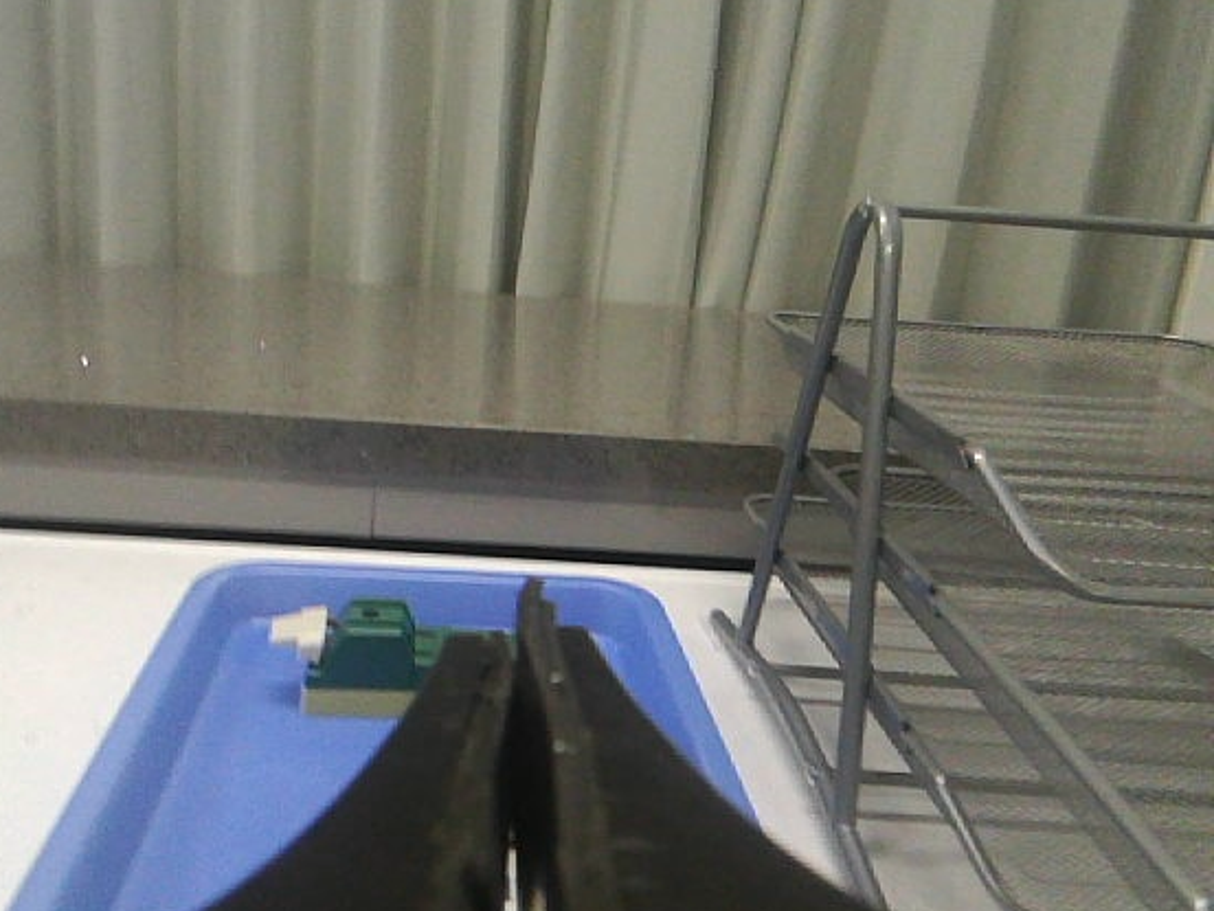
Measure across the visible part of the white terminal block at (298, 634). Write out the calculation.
Real size ~ 2.7 cm
Edge pixels: (271, 634), (326, 634)
Size in pixels = 326 - 271 = 55 px
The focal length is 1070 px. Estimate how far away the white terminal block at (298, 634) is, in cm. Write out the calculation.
Distance = focal length * real size / size in pixels = 1070 * 2.7 / 55 = 52.5 cm
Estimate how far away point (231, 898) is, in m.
0.07
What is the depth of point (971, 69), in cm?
110.5
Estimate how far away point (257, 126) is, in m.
1.13
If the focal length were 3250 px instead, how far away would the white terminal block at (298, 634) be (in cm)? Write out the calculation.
Distance = focal length * real size / size in pixels = 3250 * 2.7 / 55 = 159.5 cm
